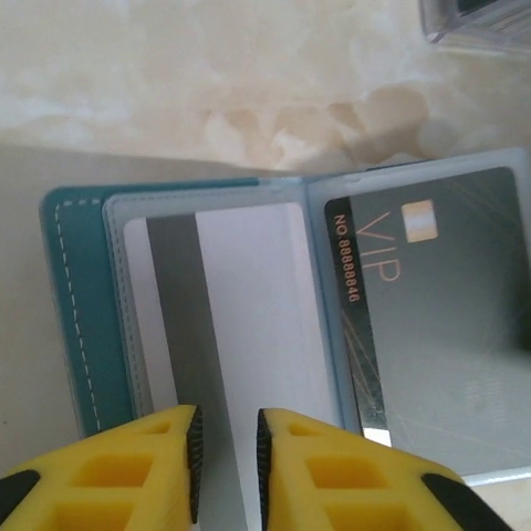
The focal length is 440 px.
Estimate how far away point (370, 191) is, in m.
0.122
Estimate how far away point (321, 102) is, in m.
0.139
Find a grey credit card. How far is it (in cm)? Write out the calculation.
Pixel: (439, 314)
Endpoints: (417, 183), (466, 475)
Span in the image = sqrt((466 - 417)**2 + (475 - 183)**2) = 296 px
True span ~ 8.6 cm
Distance = focal length * true span / span in the image = 440 * 8.6 / 296 = 12.8 cm
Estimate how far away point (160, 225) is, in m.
0.104
